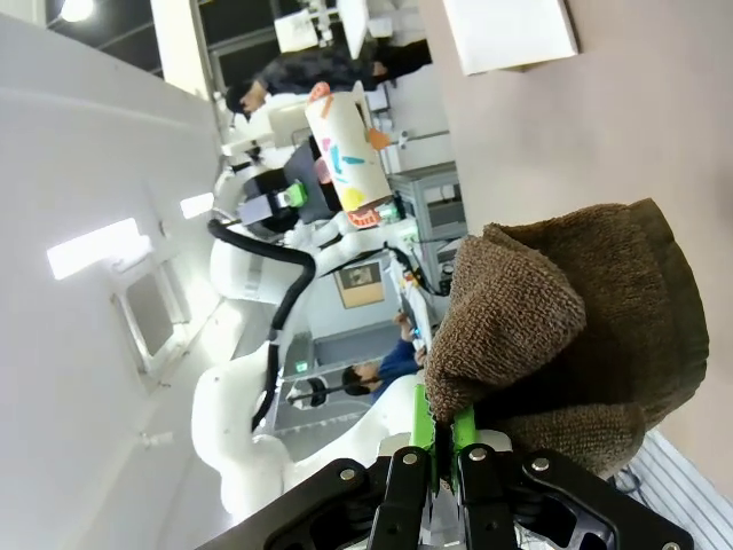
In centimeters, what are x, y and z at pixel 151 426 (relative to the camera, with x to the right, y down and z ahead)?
(-135.8, 90.3, 238.8)

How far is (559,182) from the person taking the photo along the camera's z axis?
0.414 m

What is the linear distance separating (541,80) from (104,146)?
3115 millimetres

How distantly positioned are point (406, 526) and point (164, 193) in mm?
3953

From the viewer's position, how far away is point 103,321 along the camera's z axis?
2193 mm

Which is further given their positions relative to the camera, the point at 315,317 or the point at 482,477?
the point at 315,317

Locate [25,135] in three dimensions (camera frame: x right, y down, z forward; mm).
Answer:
(-1843, -837, 1654)

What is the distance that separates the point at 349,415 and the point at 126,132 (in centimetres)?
364.6

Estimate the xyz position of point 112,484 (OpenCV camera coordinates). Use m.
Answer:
(-1.330, 1.053, 1.795)

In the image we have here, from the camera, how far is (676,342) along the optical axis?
0.405 ft

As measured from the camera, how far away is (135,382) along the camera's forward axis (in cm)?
237.5

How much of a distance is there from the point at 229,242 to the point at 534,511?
0.508 meters

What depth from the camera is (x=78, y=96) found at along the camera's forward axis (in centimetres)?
222.4

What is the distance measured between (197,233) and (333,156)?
412.3 cm

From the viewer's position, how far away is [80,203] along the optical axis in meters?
2.172

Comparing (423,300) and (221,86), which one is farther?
(221,86)

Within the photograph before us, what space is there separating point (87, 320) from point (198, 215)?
2398mm

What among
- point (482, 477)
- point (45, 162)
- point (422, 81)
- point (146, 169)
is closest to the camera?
point (482, 477)

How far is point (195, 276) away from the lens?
381.1cm

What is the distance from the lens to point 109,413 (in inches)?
78.91

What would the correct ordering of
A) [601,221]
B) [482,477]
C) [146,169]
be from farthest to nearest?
[146,169]
[601,221]
[482,477]

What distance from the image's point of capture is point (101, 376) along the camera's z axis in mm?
2034

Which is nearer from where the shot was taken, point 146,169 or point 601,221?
point 601,221
